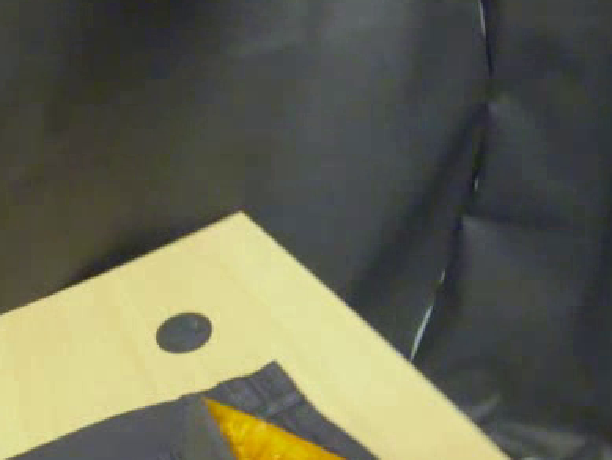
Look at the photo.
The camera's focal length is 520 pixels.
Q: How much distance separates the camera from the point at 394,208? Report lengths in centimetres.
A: 67.9 centimetres
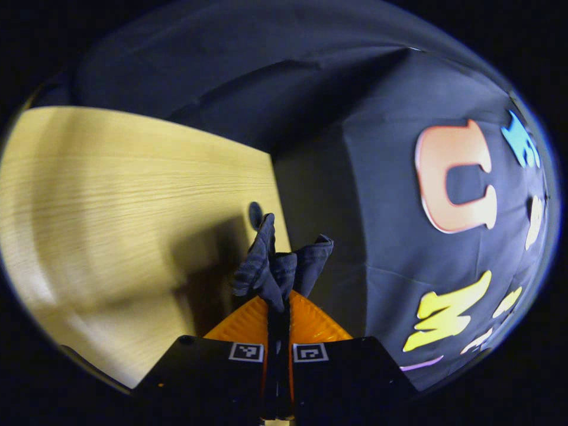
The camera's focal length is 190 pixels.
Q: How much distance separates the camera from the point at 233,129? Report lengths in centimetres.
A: 44.8 centimetres
